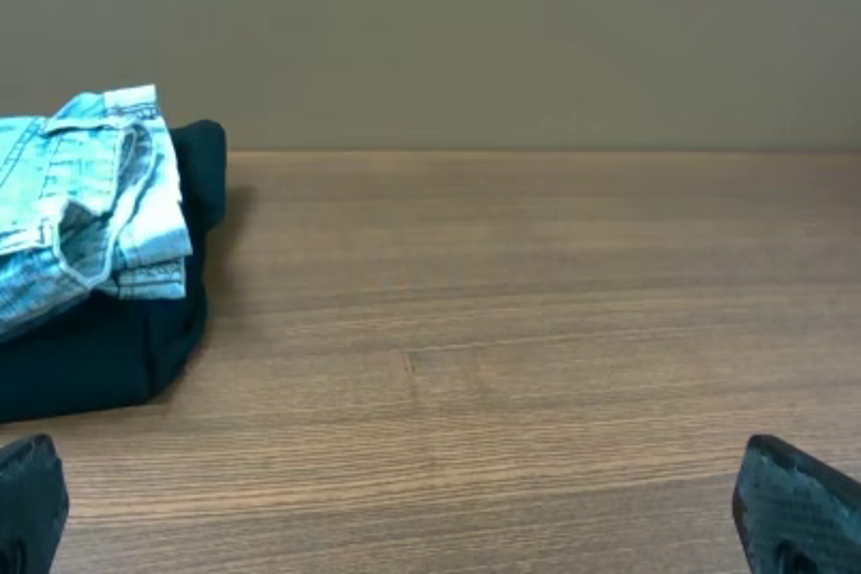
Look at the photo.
Input: How far across, left or right, is the black cloth at pixel column 97, row 360 from the jaws? (Unit: mm) Roughly is fine.
Output: 144 mm left
Input: If we only count the gripper's forward direction, how far is the black cloth at pixel column 97, row 360 from the fingertips? (Unit: mm) Roughly is fine.
Output: 192 mm
